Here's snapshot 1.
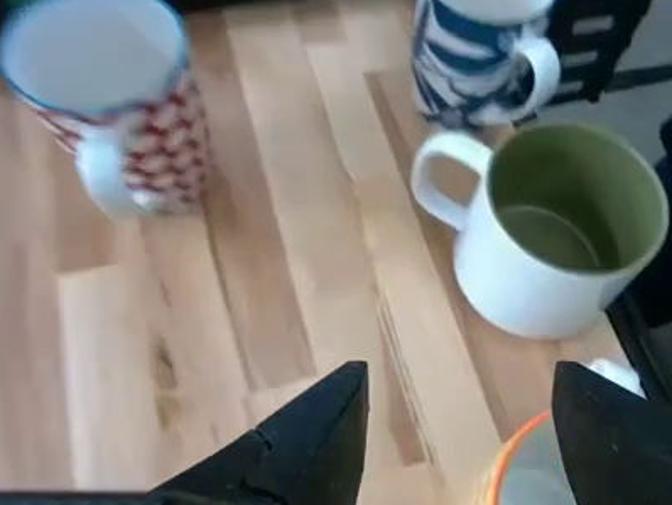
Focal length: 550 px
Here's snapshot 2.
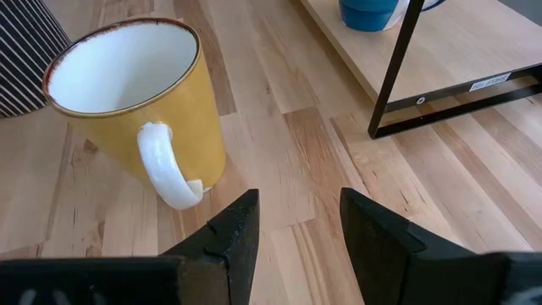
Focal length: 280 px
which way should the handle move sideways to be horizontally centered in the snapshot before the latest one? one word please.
left
